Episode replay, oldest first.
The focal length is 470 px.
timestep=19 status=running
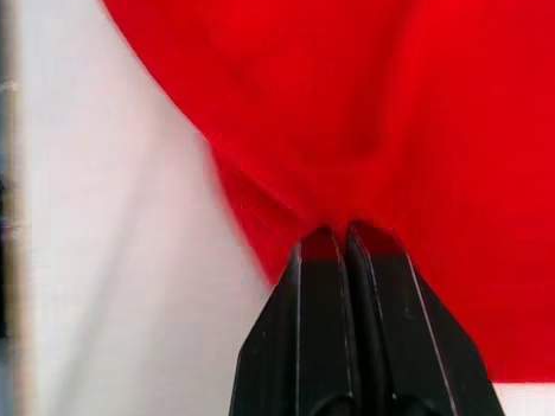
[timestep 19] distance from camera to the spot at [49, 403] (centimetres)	17.2
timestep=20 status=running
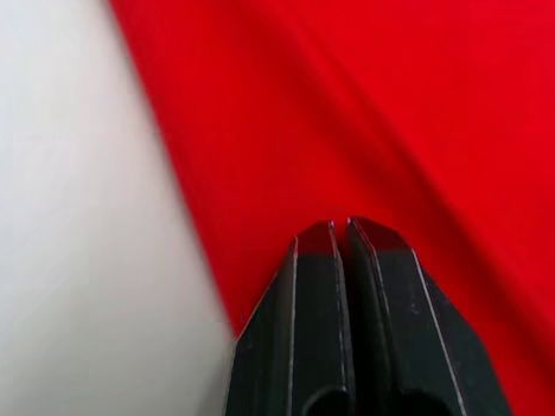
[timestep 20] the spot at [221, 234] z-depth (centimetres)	10.0
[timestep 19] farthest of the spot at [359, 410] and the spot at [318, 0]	spot at [318, 0]
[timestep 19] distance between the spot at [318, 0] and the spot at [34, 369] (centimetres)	17.3
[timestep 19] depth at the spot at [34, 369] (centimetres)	17.6
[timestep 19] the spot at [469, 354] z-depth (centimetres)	6.1
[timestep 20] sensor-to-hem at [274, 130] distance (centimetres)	11.2
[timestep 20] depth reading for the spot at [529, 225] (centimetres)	10.1
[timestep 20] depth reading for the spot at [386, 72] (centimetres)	12.3
